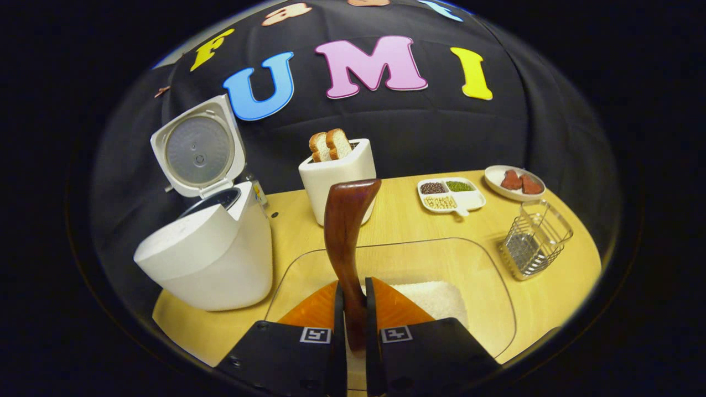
### I need to know which of the spot at pixel column 331, row 306 and the spot at pixel column 339, row 148 is farther from the camera. Return JSON.
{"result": "spot at pixel column 339, row 148"}

### Estimate the distance that separates the spot at pixel column 398, row 317 and the spot at pixel column 390, row 220. (Unit: metres) Return JSON.
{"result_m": 0.304}

### hey which is further back, the spot at pixel column 390, row 220 or the spot at pixel column 437, row 229
Return JSON.
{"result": "spot at pixel column 390, row 220"}

### Give the depth of the spot at pixel column 363, row 274 relative to the camera. (Unit: metres) Return JSON.
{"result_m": 0.260}

### Say whether the spot at pixel column 398, row 317 is located less than 0.035 m from the camera that shot this. Return JSON.
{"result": false}

### What distance is the spot at pixel column 312, row 80 from the camera at, in metres? Return JSON.
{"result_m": 0.489}

